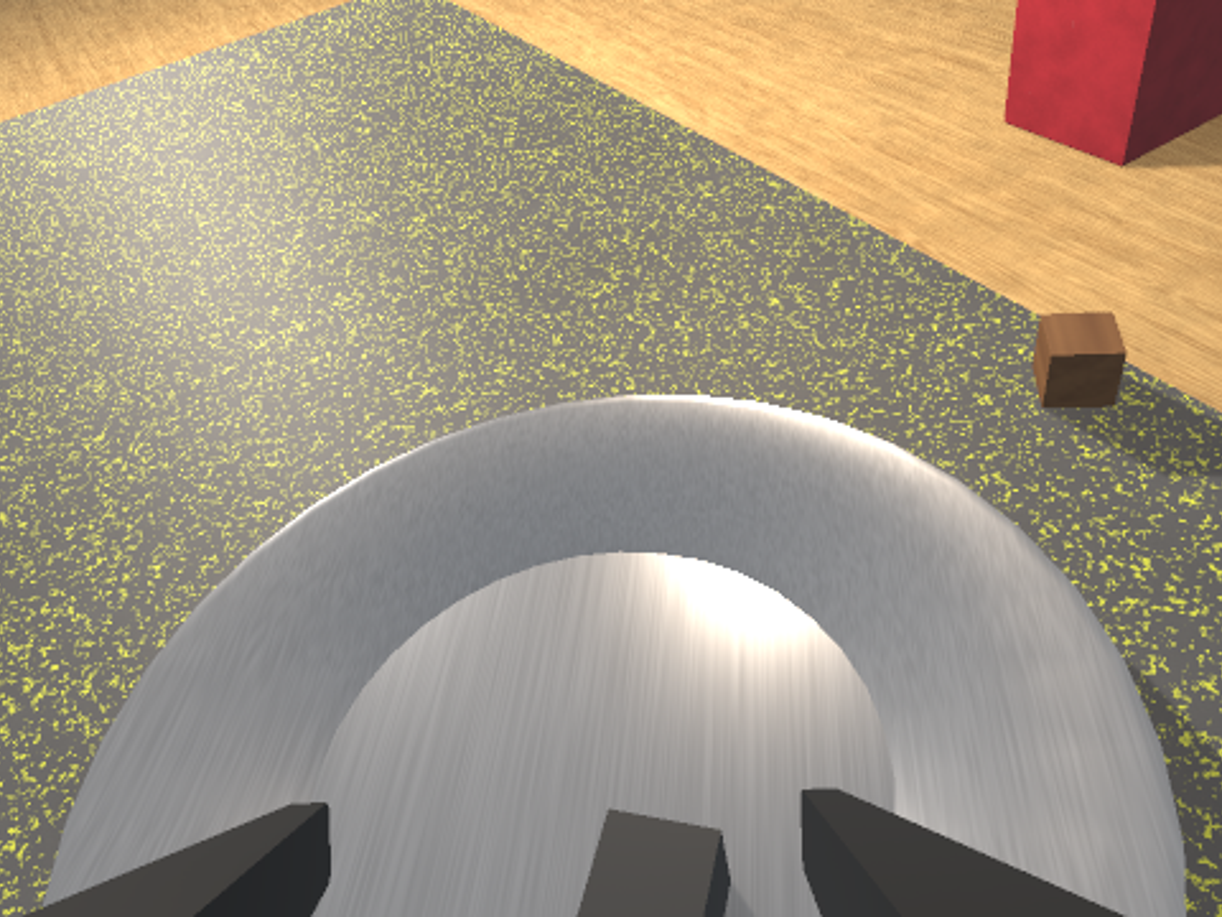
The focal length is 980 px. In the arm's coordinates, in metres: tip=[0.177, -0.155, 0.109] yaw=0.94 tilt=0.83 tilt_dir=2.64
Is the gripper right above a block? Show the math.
Block: at (1078, 360)
Going straight down, the gripper lands at: (596, 906)
Offset right in the picture ≈ 0.132 m
Offset up in the picture ≈ 0.125 m
Picture right, in the arm's axes = (cos(yaw), sin(yaw)) = (cos(0.94), sin(0.94)) = (0.590, 0.808)
Picture up, in the arm's axes = (-sin(yaw), cos(yaw)) = (-0.808, 0.590)
Move = offset right × picture right + offset up × picture up = 0.132 × (0.590, 0.808) + 0.125 × (-0.808, 0.590) = (-0.023, 0.180) m
Target = tip + move = (0.177, -0.155) + (-0.023, 0.180) = (0.154, 0.025) m
Length of the move = √((-0.023)² + 0.180²) = 0.181 m
Lined up (within 0.02 m)? 0.181 ≥ 0.02, so no
